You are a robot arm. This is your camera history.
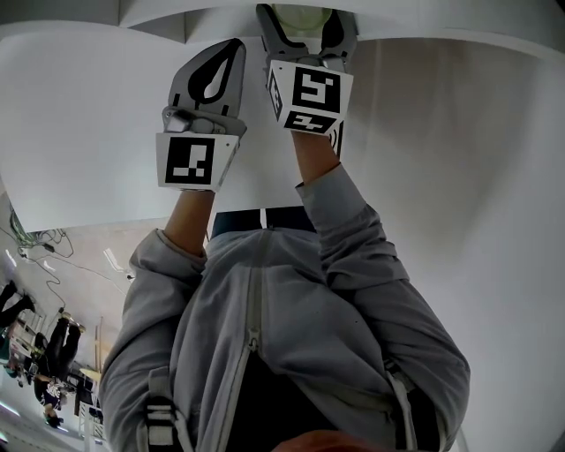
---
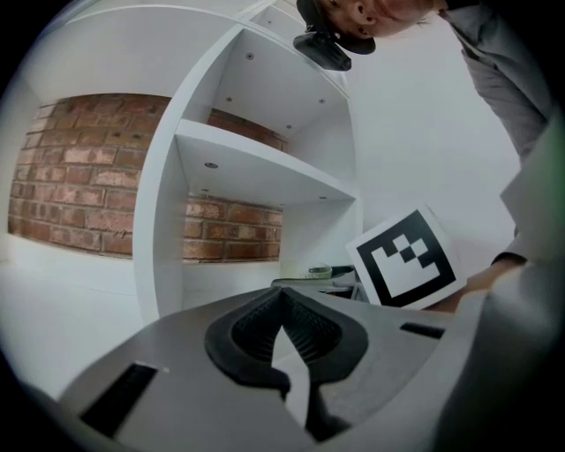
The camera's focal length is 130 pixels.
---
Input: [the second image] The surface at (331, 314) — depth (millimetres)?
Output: 64 millimeters, roughly.
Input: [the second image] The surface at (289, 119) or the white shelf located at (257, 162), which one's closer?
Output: The nearer one is the white shelf located at (257, 162).
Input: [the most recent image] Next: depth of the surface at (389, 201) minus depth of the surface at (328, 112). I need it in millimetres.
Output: by 175 millimeters
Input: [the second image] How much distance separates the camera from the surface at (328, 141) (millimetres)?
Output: 272 millimeters from the camera.
